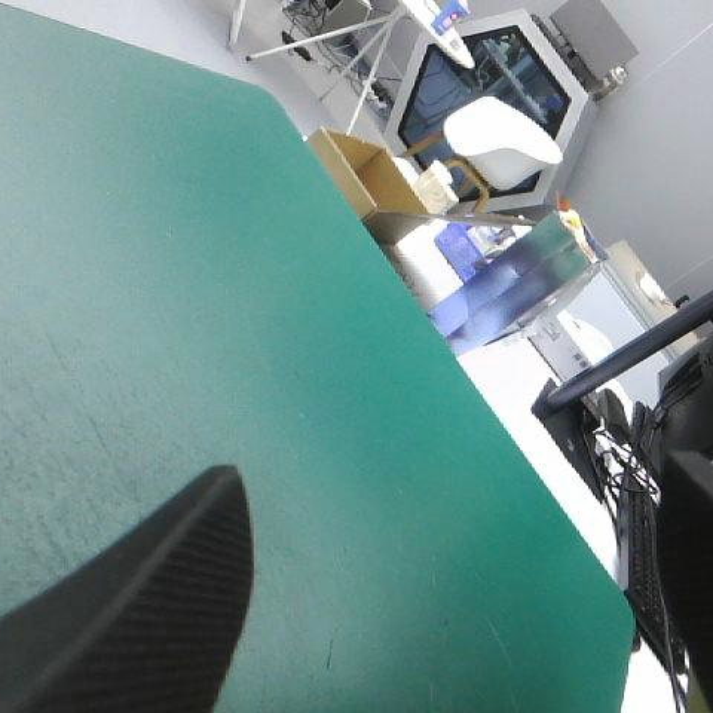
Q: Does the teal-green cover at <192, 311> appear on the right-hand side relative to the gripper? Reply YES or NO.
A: NO.
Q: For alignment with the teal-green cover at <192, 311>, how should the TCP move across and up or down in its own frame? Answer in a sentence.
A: The in-plane displacement from the gripper axis to the teal-green cover at <192, 311> amounts to 175 mm to the left and 104 mm down.
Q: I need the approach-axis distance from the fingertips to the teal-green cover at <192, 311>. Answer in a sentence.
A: Along the tool axis, the teal-green cover at <192, 311> sits beyond the tool tip by 383 mm.
